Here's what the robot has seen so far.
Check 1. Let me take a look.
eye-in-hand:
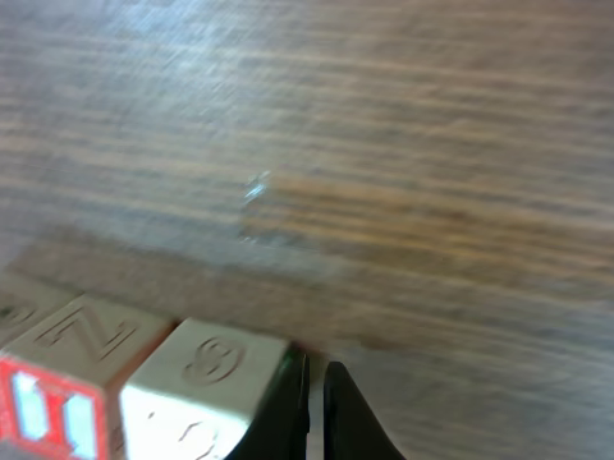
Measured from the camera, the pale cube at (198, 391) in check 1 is 89 mm away.
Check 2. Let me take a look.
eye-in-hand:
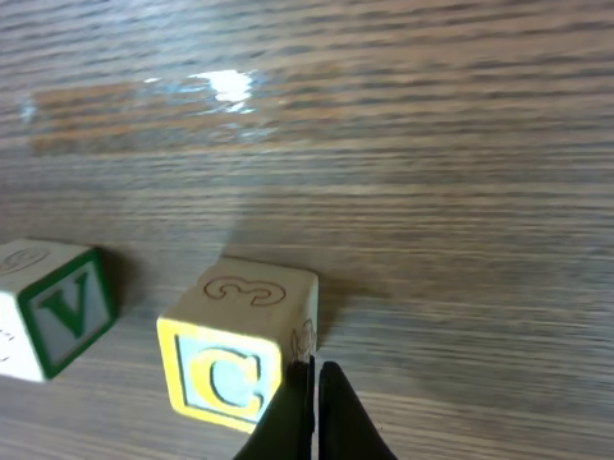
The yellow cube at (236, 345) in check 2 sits 88 mm from the camera.
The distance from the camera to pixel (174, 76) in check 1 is 93 mm.
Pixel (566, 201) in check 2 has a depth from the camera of 86 mm.
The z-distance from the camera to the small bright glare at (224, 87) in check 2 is 96 mm.
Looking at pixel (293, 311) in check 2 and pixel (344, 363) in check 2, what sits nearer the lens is pixel (293, 311) in check 2.
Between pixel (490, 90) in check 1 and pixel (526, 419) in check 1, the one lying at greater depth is pixel (526, 419) in check 1.
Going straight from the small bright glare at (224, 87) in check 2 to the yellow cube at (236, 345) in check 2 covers 58 mm.
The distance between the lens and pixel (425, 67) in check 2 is 83 mm.
